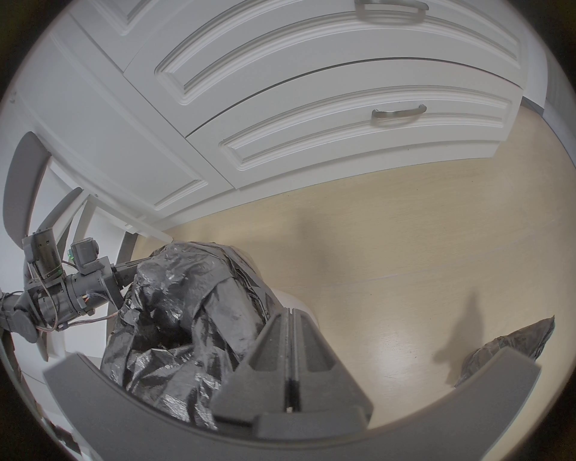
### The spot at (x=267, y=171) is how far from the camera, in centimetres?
34.8

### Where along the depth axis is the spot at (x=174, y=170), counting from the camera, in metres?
0.319

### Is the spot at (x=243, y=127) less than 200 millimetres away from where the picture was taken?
nope

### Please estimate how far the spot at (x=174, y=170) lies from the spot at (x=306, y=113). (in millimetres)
332

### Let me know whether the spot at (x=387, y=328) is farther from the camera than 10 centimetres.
yep

